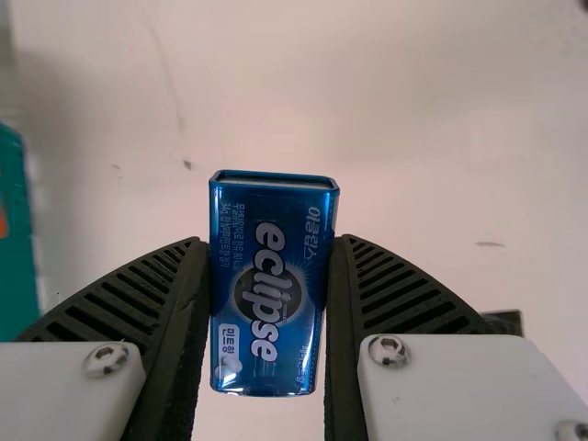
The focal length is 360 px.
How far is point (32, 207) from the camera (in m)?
0.28
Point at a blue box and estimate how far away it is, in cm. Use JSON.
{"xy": [268, 207], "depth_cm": 10.9}
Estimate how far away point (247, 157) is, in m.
0.29
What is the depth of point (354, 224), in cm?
28.7
